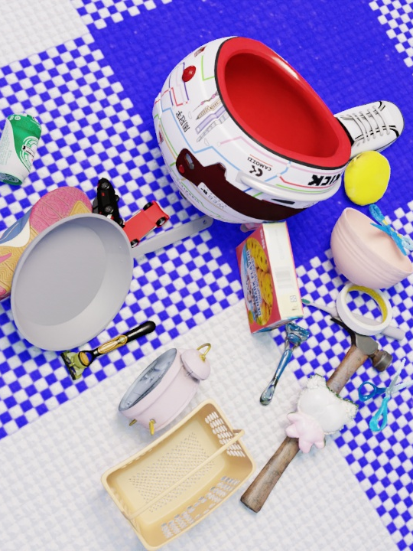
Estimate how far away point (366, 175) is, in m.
1.17
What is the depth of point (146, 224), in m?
1.07
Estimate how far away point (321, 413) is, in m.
1.04
